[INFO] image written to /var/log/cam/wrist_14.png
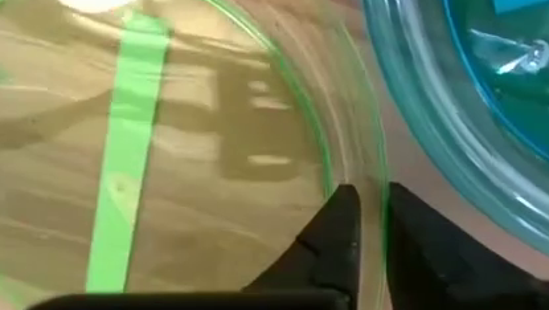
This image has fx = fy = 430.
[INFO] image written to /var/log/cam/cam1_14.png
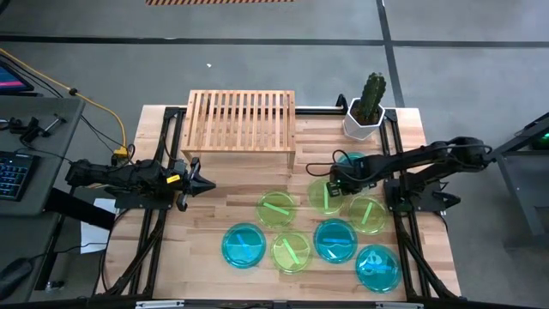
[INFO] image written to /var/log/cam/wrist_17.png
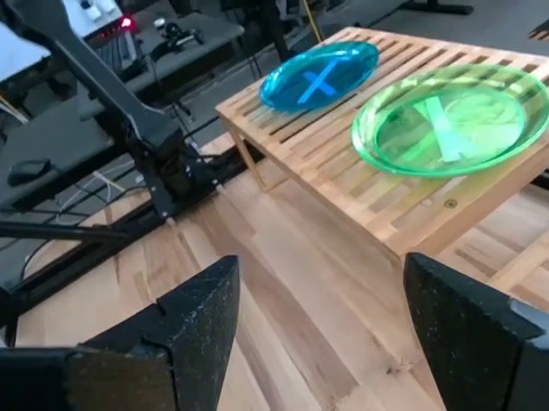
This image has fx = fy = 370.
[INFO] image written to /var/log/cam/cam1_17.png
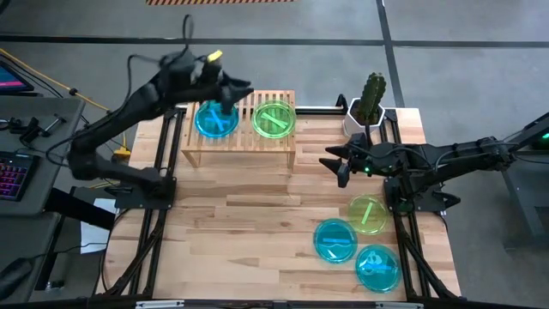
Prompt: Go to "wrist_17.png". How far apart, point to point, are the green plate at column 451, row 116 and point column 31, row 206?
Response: 972 millimeters

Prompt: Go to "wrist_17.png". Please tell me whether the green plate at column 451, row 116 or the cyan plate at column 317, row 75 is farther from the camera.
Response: The cyan plate

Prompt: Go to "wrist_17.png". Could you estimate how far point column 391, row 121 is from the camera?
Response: 351 millimeters

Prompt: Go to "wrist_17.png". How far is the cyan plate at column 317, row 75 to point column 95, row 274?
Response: 504 millimeters

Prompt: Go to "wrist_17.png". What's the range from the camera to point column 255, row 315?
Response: 469 millimeters

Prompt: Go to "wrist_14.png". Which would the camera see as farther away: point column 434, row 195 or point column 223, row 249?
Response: Point column 223, row 249

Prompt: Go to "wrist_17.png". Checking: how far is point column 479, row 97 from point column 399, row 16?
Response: 3416 millimeters

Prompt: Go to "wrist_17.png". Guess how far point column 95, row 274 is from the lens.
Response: 664 millimeters

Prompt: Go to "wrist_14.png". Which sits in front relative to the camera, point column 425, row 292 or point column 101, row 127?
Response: Point column 425, row 292

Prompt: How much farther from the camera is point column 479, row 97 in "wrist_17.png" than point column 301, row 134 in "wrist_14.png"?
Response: 210 millimeters

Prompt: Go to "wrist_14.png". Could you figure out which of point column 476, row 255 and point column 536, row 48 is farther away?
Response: Point column 536, row 48

